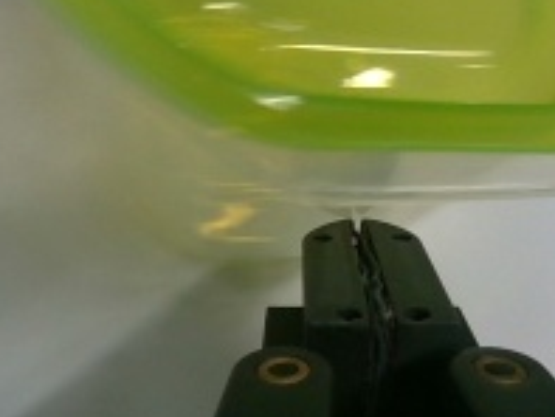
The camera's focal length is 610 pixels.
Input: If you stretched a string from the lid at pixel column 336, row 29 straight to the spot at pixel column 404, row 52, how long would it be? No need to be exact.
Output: About 20 mm
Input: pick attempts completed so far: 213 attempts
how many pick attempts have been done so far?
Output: 213 pick attempts have been done so far.
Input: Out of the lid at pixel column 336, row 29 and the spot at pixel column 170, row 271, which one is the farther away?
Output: The lid at pixel column 336, row 29
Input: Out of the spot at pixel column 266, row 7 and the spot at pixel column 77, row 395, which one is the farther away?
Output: The spot at pixel column 266, row 7
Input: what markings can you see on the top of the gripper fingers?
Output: there are small round dark holes on the top of each finger.
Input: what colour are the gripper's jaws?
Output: black or very dark grey
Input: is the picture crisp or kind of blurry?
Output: kind of blurry and low-res
